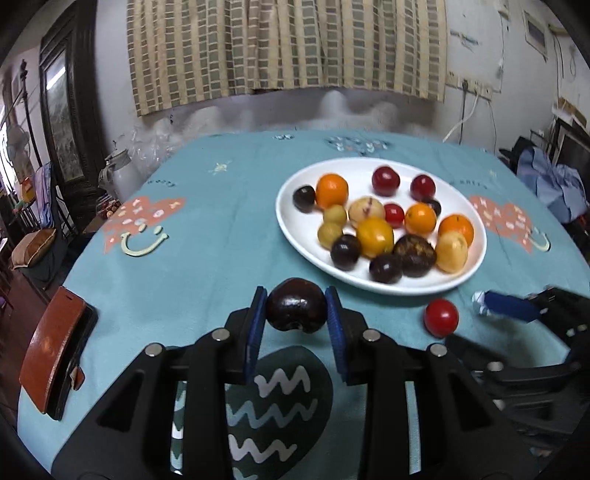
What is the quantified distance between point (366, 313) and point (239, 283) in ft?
0.386

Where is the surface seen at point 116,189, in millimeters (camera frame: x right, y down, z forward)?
(-706, -178, 679)

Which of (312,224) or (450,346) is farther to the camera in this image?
(312,224)

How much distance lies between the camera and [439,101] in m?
0.685

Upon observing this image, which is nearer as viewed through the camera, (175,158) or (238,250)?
(238,250)

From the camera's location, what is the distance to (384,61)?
69.3 centimetres

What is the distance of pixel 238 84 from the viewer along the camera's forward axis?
0.732 metres

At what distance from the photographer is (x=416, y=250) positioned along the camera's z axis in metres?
0.186

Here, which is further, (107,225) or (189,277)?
(107,225)

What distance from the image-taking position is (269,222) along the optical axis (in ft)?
0.887

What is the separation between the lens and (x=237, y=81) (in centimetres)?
72.4

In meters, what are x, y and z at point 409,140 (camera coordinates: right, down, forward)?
(0.290, -0.236, 0.483)

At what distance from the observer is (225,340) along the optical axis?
72 millimetres

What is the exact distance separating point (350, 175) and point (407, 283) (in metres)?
0.196

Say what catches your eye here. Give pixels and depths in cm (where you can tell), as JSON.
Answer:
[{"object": "round table", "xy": [207, 236], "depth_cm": 25.5}, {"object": "white oval plate", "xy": [476, 266], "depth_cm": 15.8}, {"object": "brown wallet", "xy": [52, 355]}, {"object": "dark plum", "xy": [296, 310], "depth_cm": 10.7}]

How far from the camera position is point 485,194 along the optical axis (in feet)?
0.990

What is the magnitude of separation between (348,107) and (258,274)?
3.137 feet

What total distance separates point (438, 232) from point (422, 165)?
0.230 m
